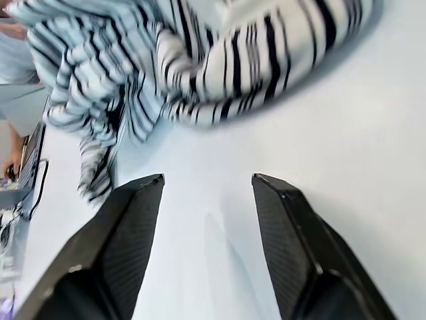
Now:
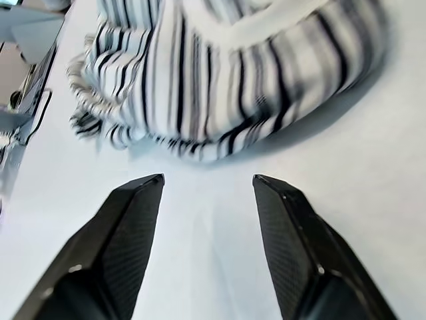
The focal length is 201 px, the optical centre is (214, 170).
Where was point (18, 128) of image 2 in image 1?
[20, 202]
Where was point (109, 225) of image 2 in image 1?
on the gripper
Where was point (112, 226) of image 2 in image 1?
on the gripper
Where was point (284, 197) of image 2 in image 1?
on the gripper
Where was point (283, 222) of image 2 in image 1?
on the gripper
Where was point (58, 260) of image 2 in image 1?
on the gripper
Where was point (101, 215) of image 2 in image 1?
on the gripper
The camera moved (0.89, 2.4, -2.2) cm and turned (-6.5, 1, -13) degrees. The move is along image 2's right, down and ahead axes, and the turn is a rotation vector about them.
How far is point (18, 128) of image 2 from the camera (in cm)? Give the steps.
Same point in image 1: (20, 202)
Lens distortion: small
Corrected for the turn = (20, 202) rotated by (6.5, -1, 13) degrees = (13, 134)
Disparity in y = 134 − 128 = 6 px, too small to triangulate
Estimated depth ≈ 58.1 cm
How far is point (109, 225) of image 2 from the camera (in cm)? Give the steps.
Same point in image 1: it moves with the camera, so can't triangulate
Estimated depth ≈ 5.9 cm
